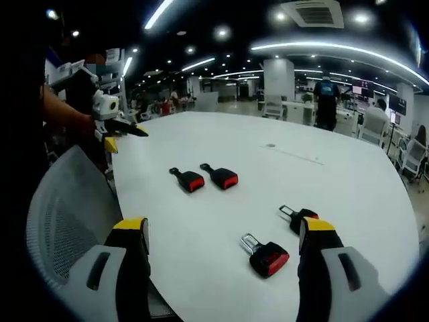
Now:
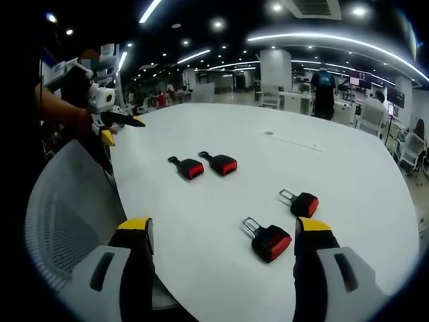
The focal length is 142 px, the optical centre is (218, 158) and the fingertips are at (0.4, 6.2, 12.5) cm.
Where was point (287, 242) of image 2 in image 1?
[285, 259]
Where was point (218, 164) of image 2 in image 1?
[219, 177]
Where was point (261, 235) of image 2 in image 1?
[260, 251]
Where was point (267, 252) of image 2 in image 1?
[264, 268]
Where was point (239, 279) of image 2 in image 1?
[236, 293]
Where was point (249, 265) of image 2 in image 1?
[246, 279]
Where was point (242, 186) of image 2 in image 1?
[243, 200]
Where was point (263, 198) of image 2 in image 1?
[263, 214]
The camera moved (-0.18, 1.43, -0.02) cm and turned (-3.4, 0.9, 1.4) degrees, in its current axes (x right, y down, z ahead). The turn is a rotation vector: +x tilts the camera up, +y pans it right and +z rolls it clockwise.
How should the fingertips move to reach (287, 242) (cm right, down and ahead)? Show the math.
Same point in image 1: (285, 259)
Lens distortion: too large to triangulate
Depth by eye ≈ 16.9 cm
Right of the camera ≈ 10.5 cm
Down from the camera ≈ 12.7 cm
From the fingertips = (right, down, depth) − fingertips = (10.5, 12.7, 16.9) − (0.4, 6.2, 12.5) = (10.1, 6.5, 4.4) cm
Between the fingers? no
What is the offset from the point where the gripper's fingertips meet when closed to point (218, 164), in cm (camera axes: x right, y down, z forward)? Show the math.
Same point in image 1: (219, 177)
Lens distortion: small
Corrected for the turn = (219, 177) rotated by (3.4, -0.9, -1.4) degrees = (217, 168)
Disparity in y = 168 − 164 = 4 px, too small to triangulate
Depth by eye ≈ 38.2 cm
Right of the camera ≈ 0.1 cm
Down from the camera ≈ 1.5 cm
From the fingertips = (right, down, depth) − fingertips = (0.1, 1.5, 38.2) − (0.4, 6.2, 12.5) = (-0.3, -4.7, 25.7) cm
Between the fingers? no
